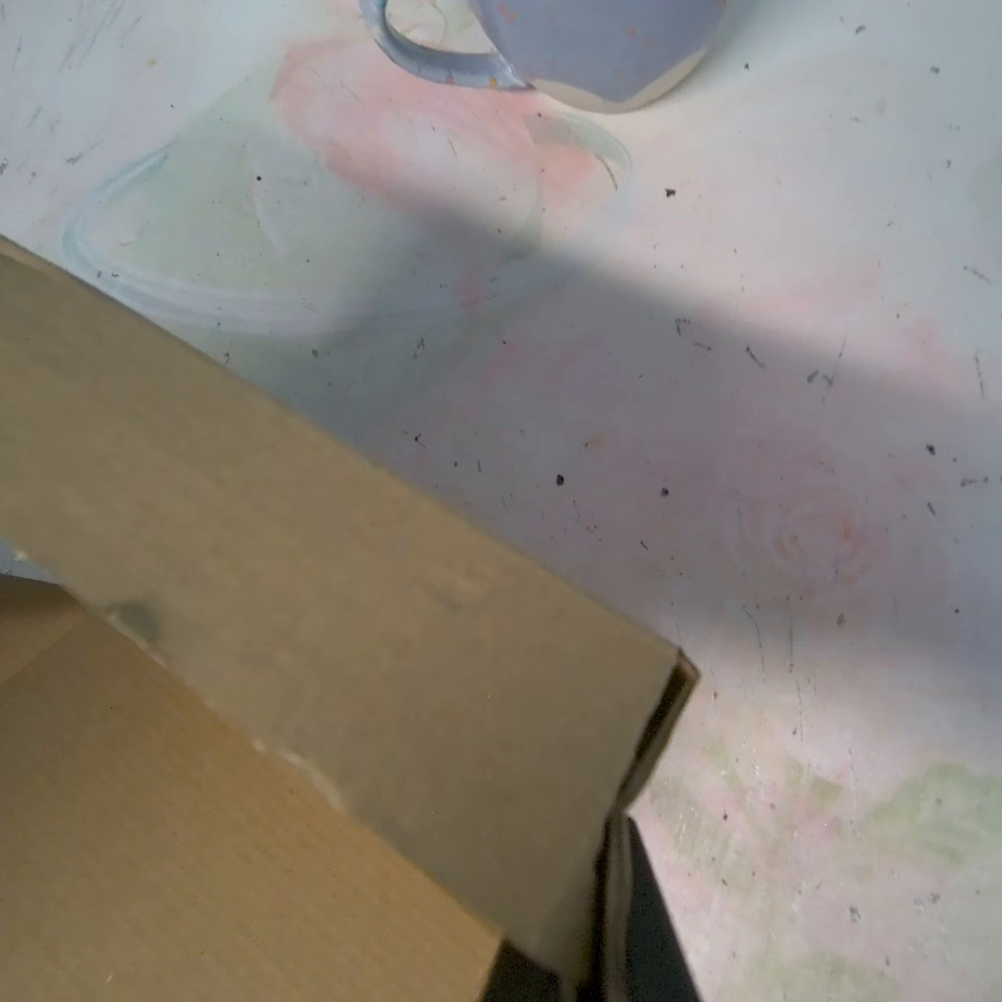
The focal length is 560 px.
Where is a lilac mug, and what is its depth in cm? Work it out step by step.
Position in the image: (602, 53)
Edges: (388, 55), (702, 55)
Span in the image = 702 - 388 = 314 px
Physical span ≈ 11.5 cm
Depth = focal length × physical span / span in the image = 560 × 11.5 / 314 = 20.5 cm
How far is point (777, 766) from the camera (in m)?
0.195
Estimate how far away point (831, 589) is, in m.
0.202
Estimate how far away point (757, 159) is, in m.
0.231
